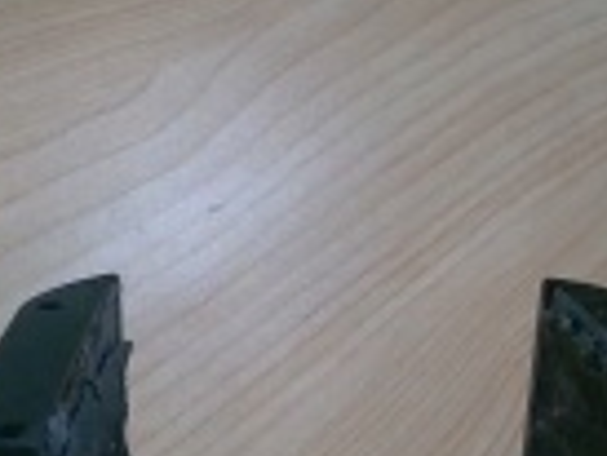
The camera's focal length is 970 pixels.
Distance, pixel column 268, row 449 to pixel column 206, row 50, in inches? Answer in a sentence. A string stretched from pixel column 268, row 449 to pixel column 206, row 50 would measure 4.0 in.
Distance, pixel column 232, row 258 to pixel column 374, row 117, in inches? Answer in a sentence. A string stretched from pixel column 232, row 258 to pixel column 374, row 117 would measure 2.6 in.
Distance, pixel column 591, row 409 to pixel column 68, row 143, in inches? Answer in a sentence. A string stretched from pixel column 591, row 409 to pixel column 68, row 143 would measure 5.7 in.
Answer this for the image: pixel column 232, row 258 closer to the camera than pixel column 591, row 409? no
